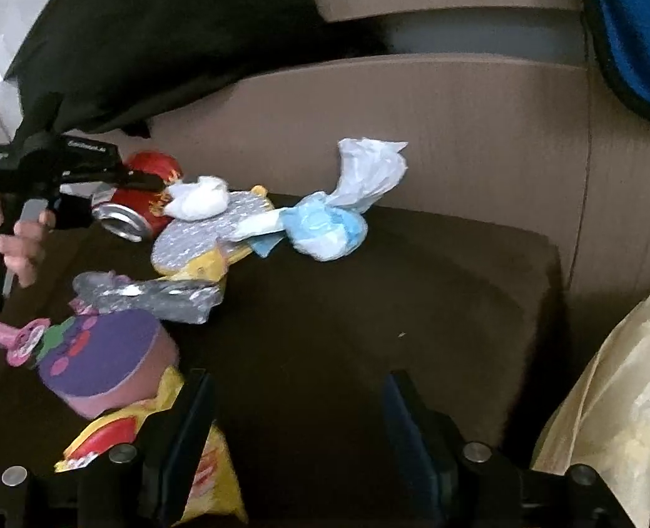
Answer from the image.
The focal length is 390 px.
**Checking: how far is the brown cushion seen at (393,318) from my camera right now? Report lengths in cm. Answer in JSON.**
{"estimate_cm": 20}

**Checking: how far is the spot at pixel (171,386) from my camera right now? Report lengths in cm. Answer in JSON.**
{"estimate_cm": 16}

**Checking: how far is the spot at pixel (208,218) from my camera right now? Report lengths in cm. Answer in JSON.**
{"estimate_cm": 31}

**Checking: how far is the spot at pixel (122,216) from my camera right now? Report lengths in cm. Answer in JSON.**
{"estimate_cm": 32}

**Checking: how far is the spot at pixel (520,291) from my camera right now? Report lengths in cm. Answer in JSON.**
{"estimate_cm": 19}

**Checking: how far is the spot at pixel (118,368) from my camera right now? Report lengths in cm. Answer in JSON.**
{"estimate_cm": 18}

